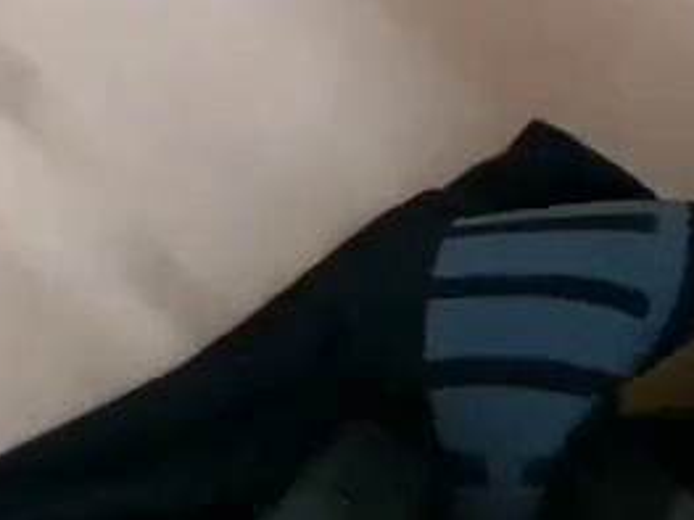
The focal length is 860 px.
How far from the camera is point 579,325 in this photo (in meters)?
0.08

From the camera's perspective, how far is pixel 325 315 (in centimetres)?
10.6

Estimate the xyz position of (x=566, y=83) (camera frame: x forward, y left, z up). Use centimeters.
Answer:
(10.4, -2.7, 2.2)

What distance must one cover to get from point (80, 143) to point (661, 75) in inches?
2.94

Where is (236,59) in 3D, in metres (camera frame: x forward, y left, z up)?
(0.109, 0.014, 0.025)

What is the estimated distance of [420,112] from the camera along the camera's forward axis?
4.25 inches

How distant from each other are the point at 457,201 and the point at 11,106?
0.06 m

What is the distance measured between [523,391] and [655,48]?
47 mm

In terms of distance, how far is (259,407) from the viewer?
0.11 m

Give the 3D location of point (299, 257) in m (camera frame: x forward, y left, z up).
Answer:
(0.114, 0.006, 0.000)

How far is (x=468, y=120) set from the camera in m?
0.11

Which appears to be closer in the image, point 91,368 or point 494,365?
point 494,365

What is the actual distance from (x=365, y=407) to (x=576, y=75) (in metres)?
0.05

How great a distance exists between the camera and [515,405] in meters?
0.08

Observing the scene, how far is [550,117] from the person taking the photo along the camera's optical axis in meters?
0.10

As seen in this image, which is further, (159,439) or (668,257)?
(159,439)

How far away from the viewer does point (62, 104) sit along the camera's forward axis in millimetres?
113

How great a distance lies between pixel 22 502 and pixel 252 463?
0.112 ft

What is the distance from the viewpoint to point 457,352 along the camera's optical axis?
8.7 centimetres
